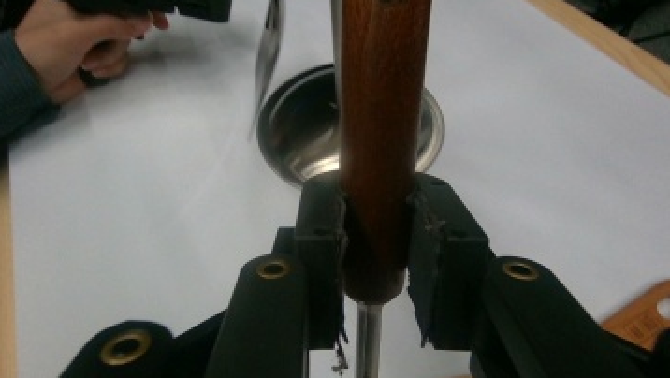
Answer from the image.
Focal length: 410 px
additional distance the surface at (573, 15) beyond the surface at (403, 373) ... 0.208 meters
depth to the surface at (304, 42) ... 0.395 meters
the surface at (451, 363) to the surface at (186, 277) straight line ... 0.168 meters
far object the surface at (526, 274) vs the surface at (186, 277) ... the surface at (186, 277)
closest between the surface at (451, 363) and the surface at (10, 38) ... the surface at (451, 363)
